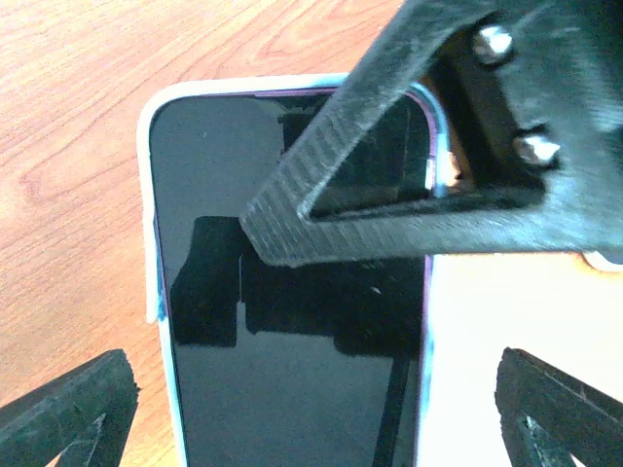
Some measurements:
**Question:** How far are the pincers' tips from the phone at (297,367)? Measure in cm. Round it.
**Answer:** 2

